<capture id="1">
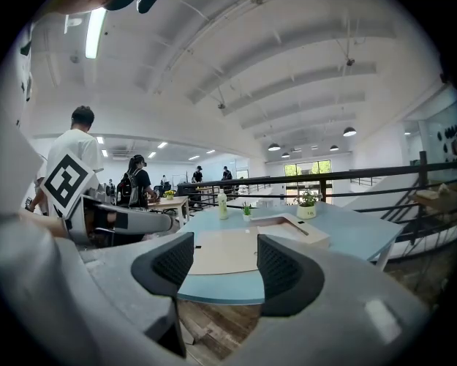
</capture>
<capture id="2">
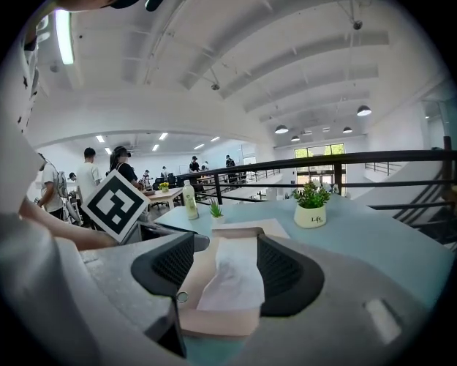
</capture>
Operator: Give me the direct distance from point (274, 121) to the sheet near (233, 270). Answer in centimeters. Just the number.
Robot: 660
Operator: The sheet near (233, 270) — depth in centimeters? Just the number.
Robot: 23
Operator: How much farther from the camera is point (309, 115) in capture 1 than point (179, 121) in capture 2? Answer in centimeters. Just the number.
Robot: 113
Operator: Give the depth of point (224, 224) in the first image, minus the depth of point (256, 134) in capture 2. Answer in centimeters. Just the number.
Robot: -454
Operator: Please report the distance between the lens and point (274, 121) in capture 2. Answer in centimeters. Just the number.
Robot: 526
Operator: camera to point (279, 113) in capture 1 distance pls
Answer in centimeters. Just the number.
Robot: 403
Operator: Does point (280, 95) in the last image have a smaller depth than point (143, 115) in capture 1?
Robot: No.
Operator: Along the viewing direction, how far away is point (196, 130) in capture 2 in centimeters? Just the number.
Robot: 306
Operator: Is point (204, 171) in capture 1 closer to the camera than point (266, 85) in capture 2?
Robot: No.
